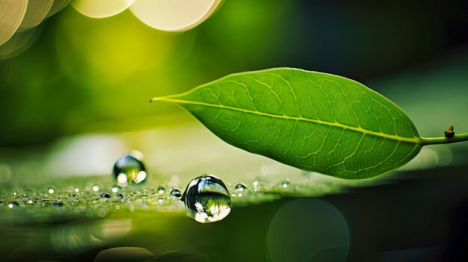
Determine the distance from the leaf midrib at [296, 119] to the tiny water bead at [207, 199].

0.017 m.

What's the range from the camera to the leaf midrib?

0.091 m.

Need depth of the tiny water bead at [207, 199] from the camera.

0.097 m.

